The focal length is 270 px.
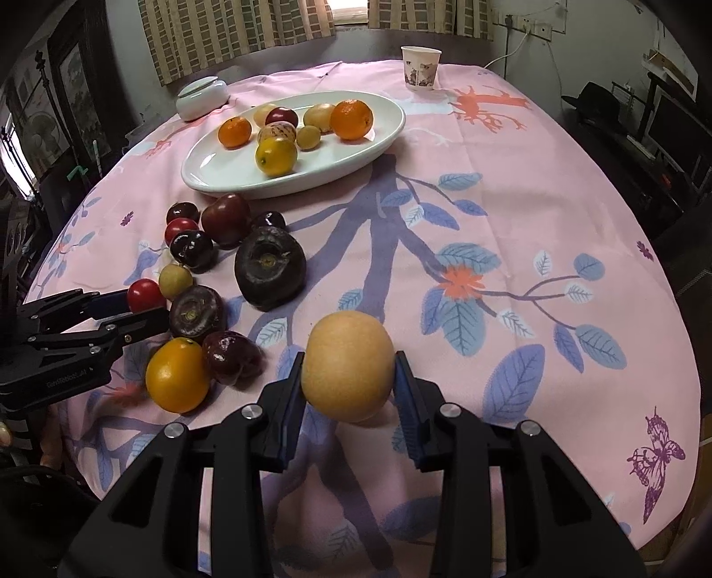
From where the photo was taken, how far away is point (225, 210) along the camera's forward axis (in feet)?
0.591

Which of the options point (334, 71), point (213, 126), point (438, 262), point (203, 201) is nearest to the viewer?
point (438, 262)

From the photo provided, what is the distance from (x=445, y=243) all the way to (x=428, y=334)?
0.068 metres

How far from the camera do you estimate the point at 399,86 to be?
39.7cm

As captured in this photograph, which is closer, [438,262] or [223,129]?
[438,262]

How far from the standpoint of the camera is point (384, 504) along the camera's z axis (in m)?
0.087

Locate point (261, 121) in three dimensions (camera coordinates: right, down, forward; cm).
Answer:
(-12.0, -22.4, 29.7)

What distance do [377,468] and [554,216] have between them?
22.3cm

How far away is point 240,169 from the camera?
0.855 feet

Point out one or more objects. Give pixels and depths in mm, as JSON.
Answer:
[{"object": "pink tablecloth", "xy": [512, 214], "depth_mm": 183}, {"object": "tan pear", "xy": [348, 366], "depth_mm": 92}]

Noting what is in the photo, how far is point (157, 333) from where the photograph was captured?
135 mm

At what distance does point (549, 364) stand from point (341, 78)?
62.3cm

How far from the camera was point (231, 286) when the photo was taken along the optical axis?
0.177 metres

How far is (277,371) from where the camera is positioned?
0.466ft

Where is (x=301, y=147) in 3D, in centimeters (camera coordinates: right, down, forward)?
(-5.5, -15.1, 25.9)

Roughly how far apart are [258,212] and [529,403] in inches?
9.31

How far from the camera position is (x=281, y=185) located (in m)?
0.190

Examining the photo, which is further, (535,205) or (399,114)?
(399,114)
